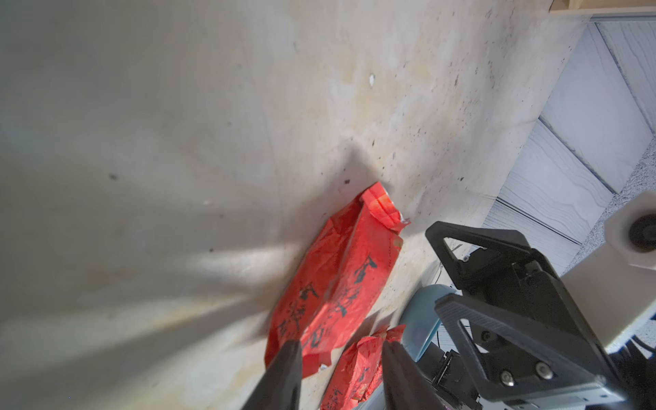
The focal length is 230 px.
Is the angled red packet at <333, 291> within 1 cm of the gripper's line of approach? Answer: No
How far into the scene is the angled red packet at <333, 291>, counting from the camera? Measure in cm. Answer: Around 9.2 cm
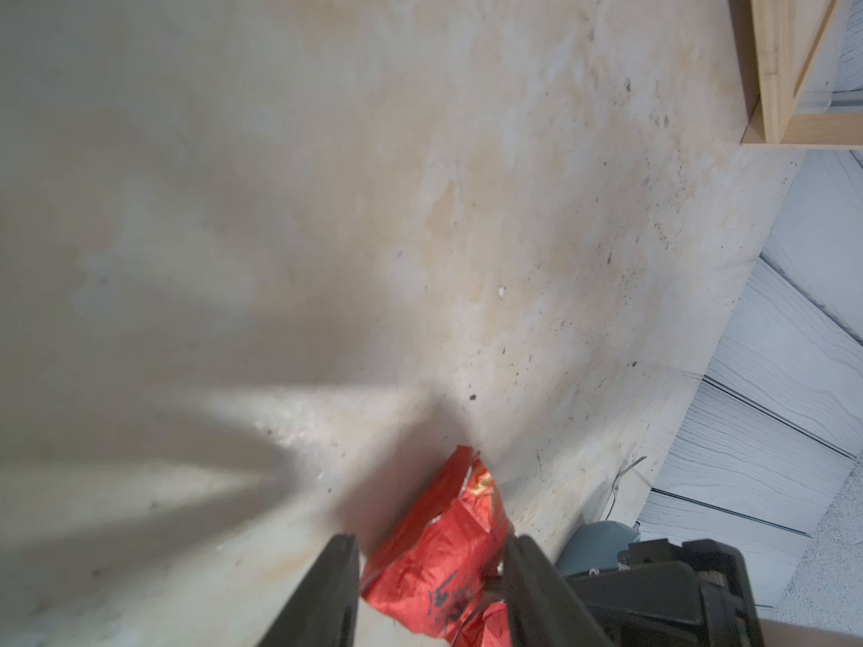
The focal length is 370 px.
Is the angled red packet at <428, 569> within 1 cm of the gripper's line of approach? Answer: No
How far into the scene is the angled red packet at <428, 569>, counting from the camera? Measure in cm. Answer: Around 11.7 cm
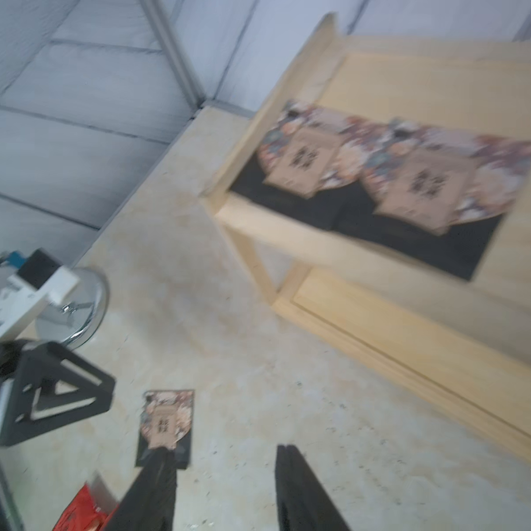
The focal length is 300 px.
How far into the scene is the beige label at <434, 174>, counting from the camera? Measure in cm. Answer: Around 17.1 cm
